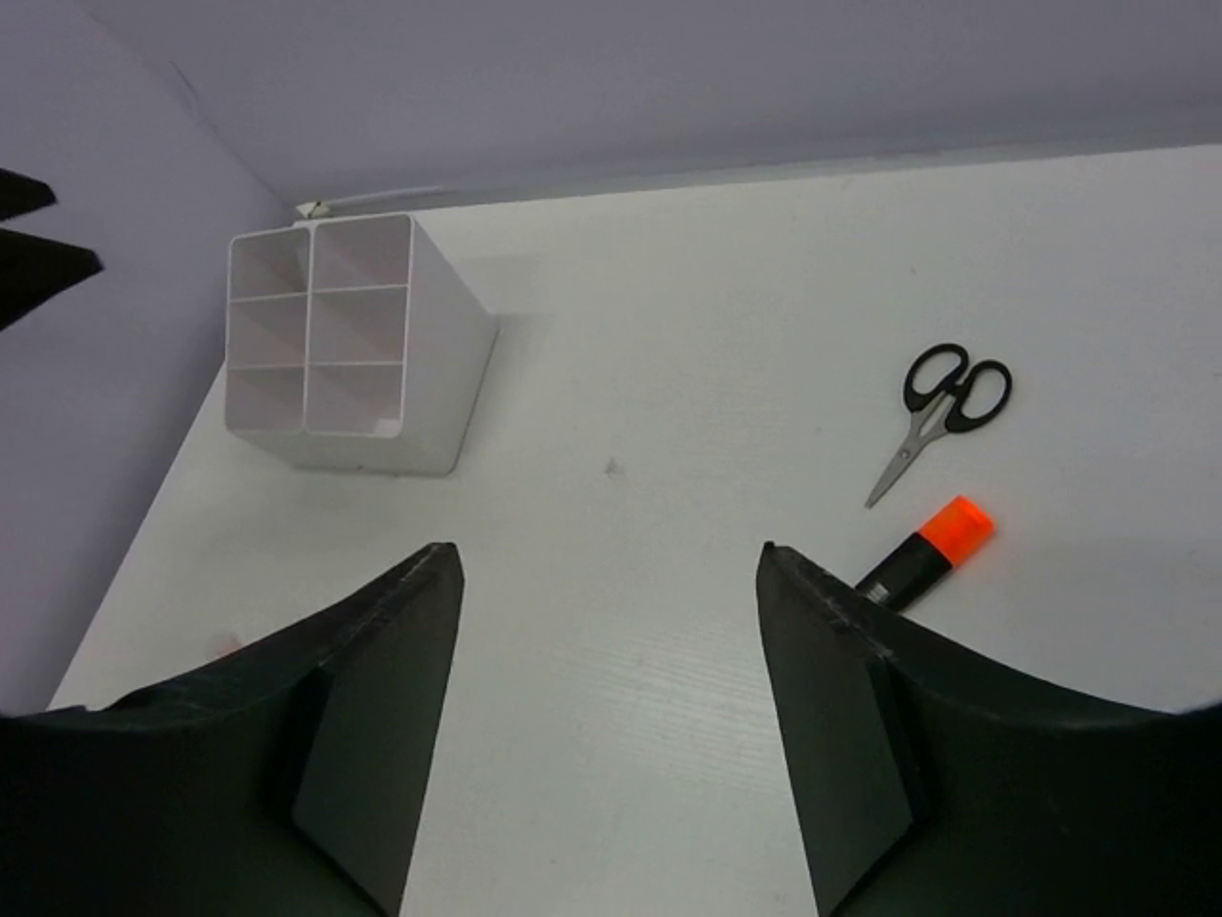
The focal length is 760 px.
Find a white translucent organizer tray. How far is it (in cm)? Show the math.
Position in the image: (358, 342)
Endpoints: (228, 337), (492, 346)
Size in the image = sqrt((492 - 228)**2 + (346 - 337)**2) = 264 px
Real size ~ 21.7 cm
Depth = focal length * real size / size in the image = 760 * 21.7 / 264 = 62.5 cm
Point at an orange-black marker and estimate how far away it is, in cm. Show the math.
Position in the image: (951, 535)
Endpoints: (910, 538), (942, 576)
Size in the image = sqrt((942 - 910)**2 + (576 - 538)**2) = 50 px
Real size ~ 2.5 cm
Depth = focal length * real size / size in the image = 760 * 2.5 / 50 = 38.0 cm
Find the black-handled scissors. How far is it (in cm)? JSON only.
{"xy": [957, 386], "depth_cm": 45.0}
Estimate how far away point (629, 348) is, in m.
0.570
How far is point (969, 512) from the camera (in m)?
0.406
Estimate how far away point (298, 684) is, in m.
0.079
